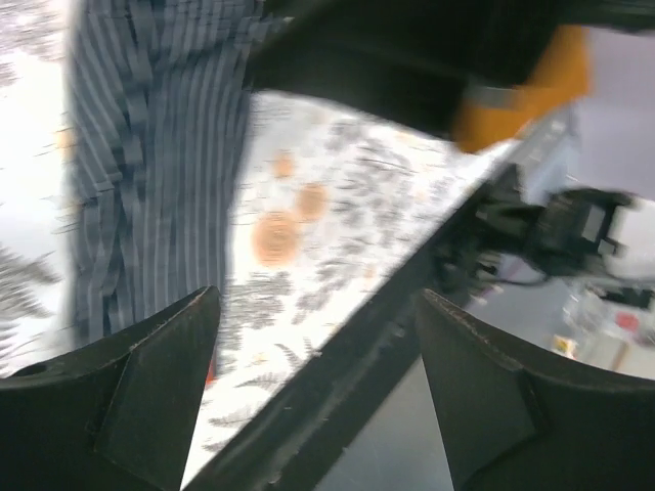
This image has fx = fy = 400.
### distance from camera to pixel column 231, row 142?
26.2 centimetres

### Depth to pixel column 361, row 86, please.
13.7 centimetres

### How big is the depth gap between pixel column 241, row 192 and pixel column 544, row 430?
21.0 centimetres

### Compare the depth of pixel column 608, row 240 and pixel column 87, row 64. Which is farther?
pixel column 608, row 240

### Find the real distance, not the image one, between pixel column 544, row 430 and pixel column 241, row 192.
23.8 centimetres

### Report the point-to-point distance between pixel column 313, row 190 and pixel column 608, row 240.
27.0 centimetres

### What is the distance between the camera and pixel column 313, row 190?
31.5 centimetres

